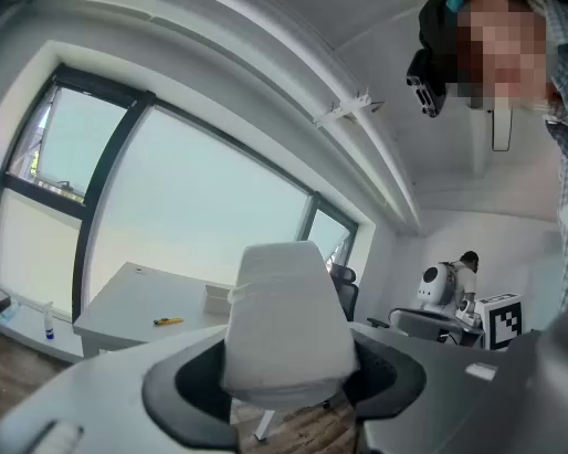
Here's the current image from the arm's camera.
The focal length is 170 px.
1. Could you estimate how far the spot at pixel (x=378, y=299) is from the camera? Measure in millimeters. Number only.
2425
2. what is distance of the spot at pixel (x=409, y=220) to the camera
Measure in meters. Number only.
2.007
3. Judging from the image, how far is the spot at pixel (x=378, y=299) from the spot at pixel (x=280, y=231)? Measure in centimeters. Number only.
218.3
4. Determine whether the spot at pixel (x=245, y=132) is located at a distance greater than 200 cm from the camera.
nope
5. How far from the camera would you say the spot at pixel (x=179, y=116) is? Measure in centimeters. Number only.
97.3
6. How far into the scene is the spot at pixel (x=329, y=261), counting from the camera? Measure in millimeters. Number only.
2293
